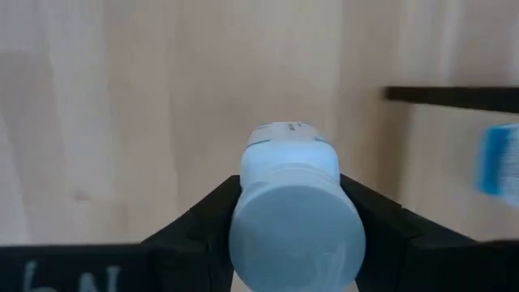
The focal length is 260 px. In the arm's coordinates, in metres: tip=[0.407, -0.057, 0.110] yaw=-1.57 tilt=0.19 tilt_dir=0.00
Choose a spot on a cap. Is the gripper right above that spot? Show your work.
Cap: pixel (242, 219)
Spot straight below the gripper: (283, 188)
Gap right in the picture ≈ -0.015 m
Gap up in the picture ≈ 0.004 m
Picture right, in the arm's axes = (cos(yaw), sin(yaw)) = (cos(-1.57), sin(-1.57)) = (0.001, -1.000)
Picture up, in the arm's axes = (-sin(yaw), cos(yaw)) = (1.000, 0.001)
Move = gap right · picture right + gap up · picture up = -0.015 · (0.001, -1.000) + 0.004 · (1.000, 0.001) = (0.004, 0.015) m
Goal = tip + move = (0.407, -0.057) + (0.004, 0.015) = (0.411, -0.042) m
Distance to move = √(0.004² + 0.015²) = 0.016 m
Lined up (within 0.02 m)? 0.016 < 0.02, so yes
